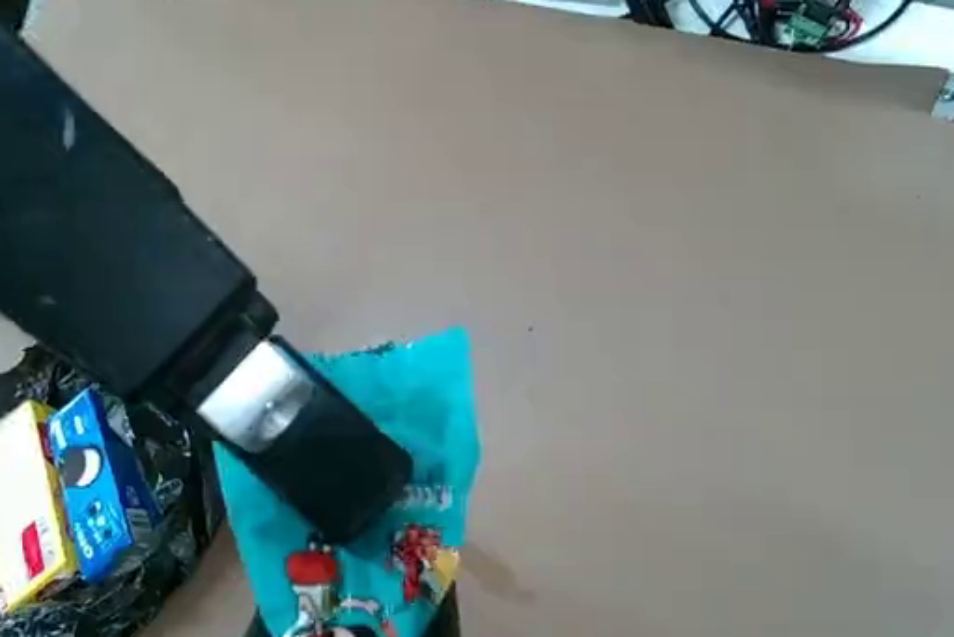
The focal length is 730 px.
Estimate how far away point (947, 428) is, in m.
0.458
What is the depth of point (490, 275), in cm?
63.0
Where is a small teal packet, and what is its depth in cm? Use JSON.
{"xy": [348, 611], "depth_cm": 12.6}
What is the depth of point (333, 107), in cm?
77.2
